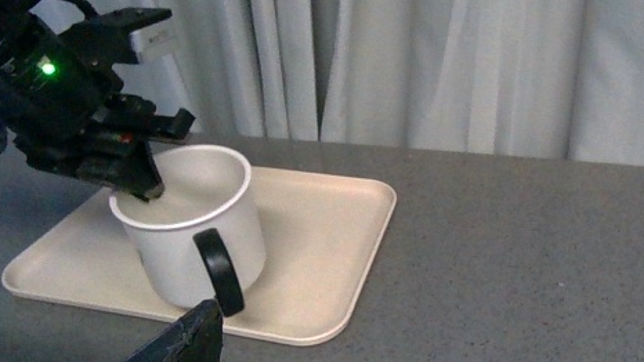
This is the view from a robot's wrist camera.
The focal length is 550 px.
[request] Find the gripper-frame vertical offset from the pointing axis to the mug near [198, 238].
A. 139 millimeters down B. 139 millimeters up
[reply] A. 139 millimeters down
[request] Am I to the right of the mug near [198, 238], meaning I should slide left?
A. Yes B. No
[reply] A. Yes
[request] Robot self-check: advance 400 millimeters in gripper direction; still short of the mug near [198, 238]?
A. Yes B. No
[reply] B. No
